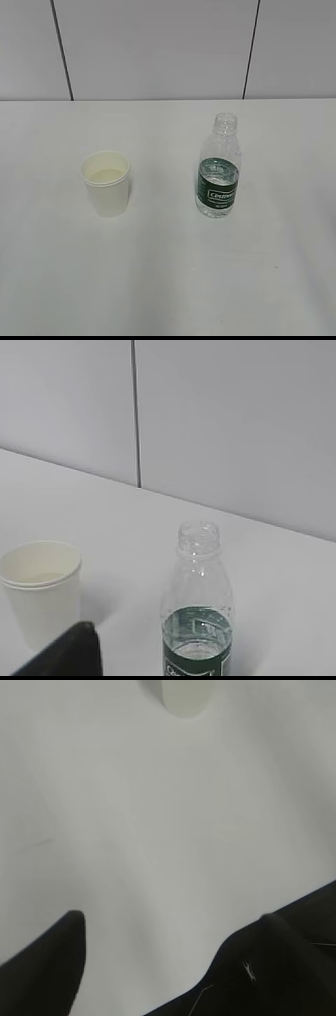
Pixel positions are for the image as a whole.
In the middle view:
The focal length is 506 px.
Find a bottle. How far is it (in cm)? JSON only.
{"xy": [197, 625], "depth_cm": 38.6}
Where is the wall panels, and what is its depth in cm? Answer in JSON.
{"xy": [281, 418], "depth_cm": 67.0}
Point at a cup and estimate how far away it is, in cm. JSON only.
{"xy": [40, 589], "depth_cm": 45.7}
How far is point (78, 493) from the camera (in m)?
0.815
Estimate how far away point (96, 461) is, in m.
0.867
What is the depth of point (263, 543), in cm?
70.2
